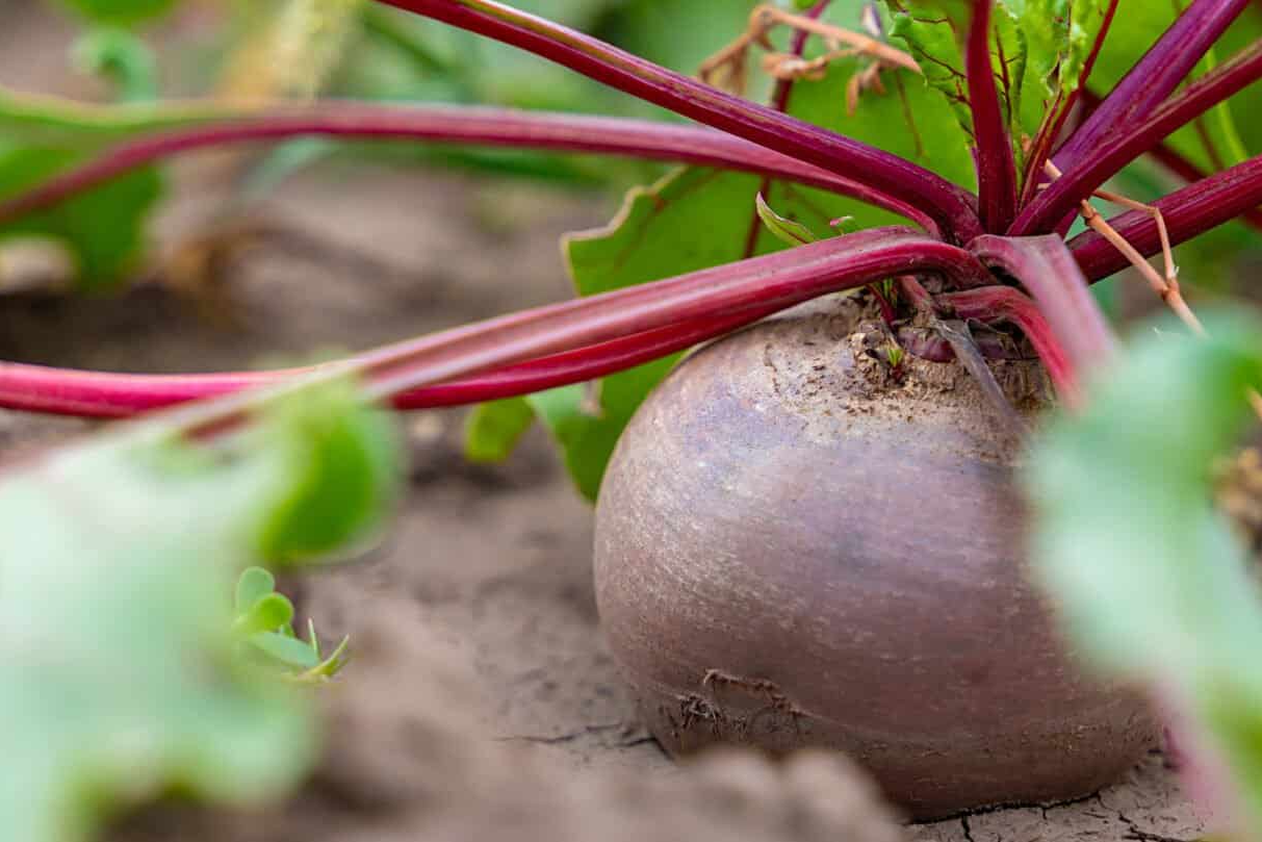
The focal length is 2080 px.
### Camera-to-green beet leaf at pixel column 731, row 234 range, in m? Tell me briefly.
It's 0.379m away.

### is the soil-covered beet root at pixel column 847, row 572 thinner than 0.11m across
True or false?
True.

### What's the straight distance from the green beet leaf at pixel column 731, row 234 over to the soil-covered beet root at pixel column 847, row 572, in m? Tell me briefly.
Around 0.100m, point to point.

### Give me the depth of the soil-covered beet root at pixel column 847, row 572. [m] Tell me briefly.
Depth: 0.297m.

